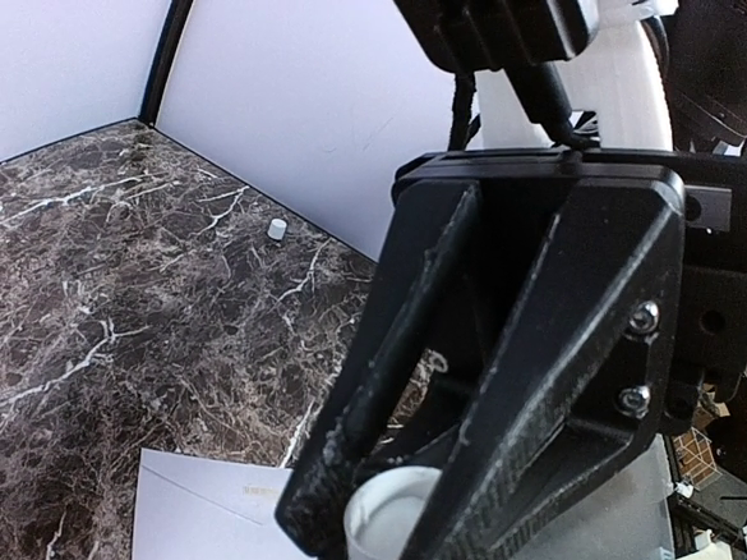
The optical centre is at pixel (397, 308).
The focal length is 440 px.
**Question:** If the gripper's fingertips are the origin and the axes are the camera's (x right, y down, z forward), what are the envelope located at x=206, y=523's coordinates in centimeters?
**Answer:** -16.0, 12.2, 21.5

